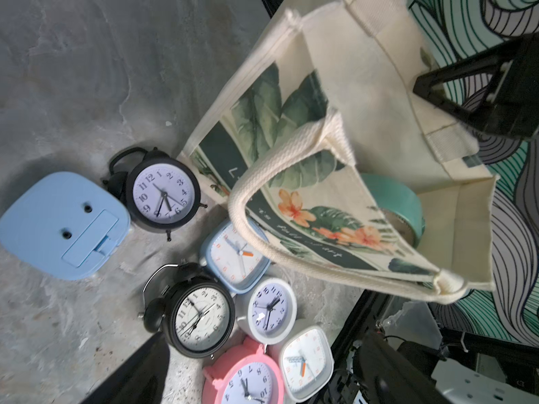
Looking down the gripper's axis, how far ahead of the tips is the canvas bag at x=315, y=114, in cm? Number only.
8.1

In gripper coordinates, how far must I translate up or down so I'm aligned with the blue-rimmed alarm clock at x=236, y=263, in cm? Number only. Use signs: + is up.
-12.8

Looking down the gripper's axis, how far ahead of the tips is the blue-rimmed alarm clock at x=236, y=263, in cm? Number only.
20.1

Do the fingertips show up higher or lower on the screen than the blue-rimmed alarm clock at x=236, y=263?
lower

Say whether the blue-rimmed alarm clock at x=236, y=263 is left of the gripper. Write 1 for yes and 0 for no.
1

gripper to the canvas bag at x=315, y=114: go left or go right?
right

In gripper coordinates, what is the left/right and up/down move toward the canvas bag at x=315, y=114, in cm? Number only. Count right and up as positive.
3.0, 7.4

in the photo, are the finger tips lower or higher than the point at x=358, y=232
lower

